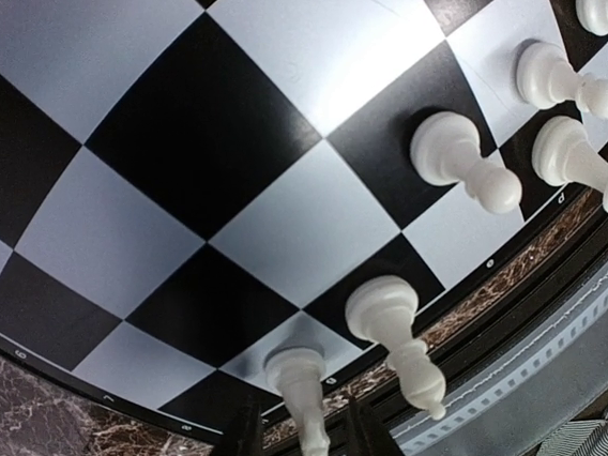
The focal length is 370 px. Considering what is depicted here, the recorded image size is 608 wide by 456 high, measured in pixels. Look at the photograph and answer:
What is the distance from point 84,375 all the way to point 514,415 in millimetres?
330

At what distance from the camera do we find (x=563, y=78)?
0.195 feet

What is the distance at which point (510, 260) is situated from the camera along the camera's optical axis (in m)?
0.10

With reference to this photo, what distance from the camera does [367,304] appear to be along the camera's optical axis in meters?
0.09

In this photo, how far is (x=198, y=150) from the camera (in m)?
0.06

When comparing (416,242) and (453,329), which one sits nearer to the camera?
(416,242)

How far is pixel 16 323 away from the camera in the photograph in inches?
2.87

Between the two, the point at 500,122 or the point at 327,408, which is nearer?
the point at 500,122

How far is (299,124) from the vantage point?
0.07 meters

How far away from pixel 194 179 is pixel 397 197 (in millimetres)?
43

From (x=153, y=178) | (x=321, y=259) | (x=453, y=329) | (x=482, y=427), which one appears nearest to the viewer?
(x=153, y=178)

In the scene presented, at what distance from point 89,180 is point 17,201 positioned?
0.02 m

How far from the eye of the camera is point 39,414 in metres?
0.12

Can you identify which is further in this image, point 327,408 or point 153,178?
point 327,408

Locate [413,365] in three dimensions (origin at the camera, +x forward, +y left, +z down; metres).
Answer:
(0.075, -0.024, 0.030)

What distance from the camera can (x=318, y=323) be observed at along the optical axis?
0.10 metres

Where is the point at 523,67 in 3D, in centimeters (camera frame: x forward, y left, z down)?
(6.6, -4.9, -3.5)

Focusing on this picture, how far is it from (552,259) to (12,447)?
29.8 centimetres

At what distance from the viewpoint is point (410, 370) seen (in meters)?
0.07

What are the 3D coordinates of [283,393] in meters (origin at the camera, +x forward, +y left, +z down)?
(0.094, 0.006, 0.045)

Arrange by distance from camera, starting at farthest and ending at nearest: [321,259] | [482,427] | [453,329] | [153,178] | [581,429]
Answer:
1. [581,429]
2. [482,427]
3. [453,329]
4. [321,259]
5. [153,178]

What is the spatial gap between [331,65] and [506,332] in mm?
167

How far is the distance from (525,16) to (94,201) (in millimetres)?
98
